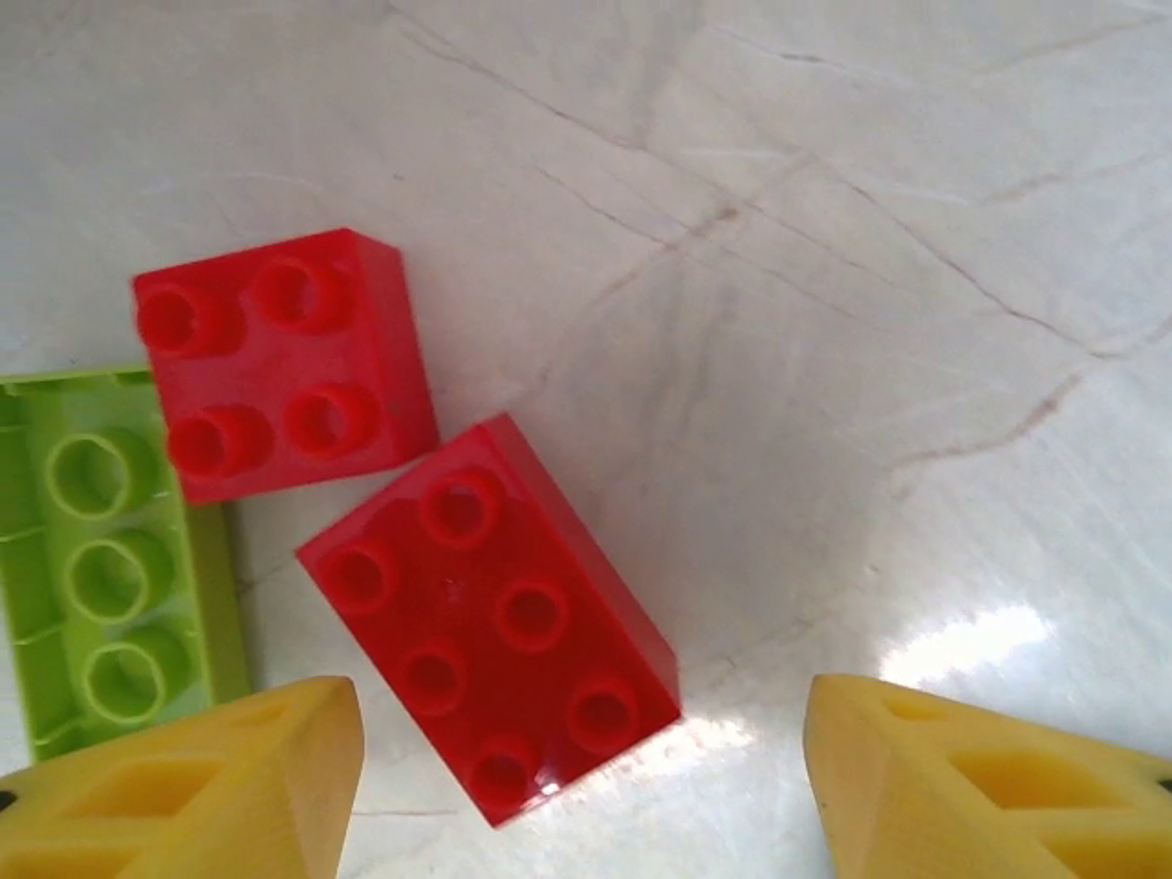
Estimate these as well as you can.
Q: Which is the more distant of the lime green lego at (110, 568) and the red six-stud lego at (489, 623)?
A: I think the lime green lego.
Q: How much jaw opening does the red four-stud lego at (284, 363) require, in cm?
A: Around 3.5 centimetres, I'd say.
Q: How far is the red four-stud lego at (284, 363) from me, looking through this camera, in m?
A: It's 0.093 metres away.
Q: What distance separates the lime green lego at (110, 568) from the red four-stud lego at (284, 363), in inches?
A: Estimated: 1.9 inches.
